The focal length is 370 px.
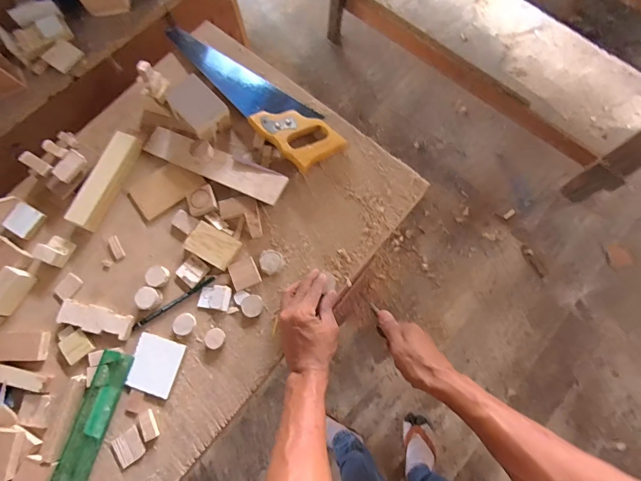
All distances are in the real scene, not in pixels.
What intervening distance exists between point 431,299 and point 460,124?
2.295 ft

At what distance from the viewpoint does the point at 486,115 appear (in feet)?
4.747

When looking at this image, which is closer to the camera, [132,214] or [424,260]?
[132,214]

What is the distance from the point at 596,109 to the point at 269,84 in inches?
59.73

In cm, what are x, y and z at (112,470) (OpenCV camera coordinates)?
(-27.8, 30.8, 49.3)

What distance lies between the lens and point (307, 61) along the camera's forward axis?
152.8 centimetres

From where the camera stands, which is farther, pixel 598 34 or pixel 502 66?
pixel 502 66

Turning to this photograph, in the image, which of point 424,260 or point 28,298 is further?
point 424,260

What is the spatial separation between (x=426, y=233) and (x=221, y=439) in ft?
3.256

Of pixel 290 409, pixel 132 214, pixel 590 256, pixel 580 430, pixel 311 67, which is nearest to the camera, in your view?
pixel 290 409

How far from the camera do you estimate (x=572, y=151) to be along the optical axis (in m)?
1.229

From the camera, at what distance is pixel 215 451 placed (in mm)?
1169

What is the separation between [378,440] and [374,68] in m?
1.396

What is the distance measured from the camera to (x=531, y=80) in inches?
60.39

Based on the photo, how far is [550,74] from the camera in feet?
5.072

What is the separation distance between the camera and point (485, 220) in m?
1.366

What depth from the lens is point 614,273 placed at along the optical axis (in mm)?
1303

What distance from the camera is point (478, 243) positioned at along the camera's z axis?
135.2cm

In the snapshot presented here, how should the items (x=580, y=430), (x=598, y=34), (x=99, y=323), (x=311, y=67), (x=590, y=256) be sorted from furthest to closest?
1. (x=311, y=67)
2. (x=590, y=256)
3. (x=580, y=430)
4. (x=598, y=34)
5. (x=99, y=323)

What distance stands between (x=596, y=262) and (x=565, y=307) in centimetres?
20.1

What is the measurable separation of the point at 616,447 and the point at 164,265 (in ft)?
4.597

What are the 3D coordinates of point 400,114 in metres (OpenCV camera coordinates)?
(0.332, -0.524, 1.533)

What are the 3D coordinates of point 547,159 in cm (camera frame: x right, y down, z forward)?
(85.7, -30.5, 139.0)
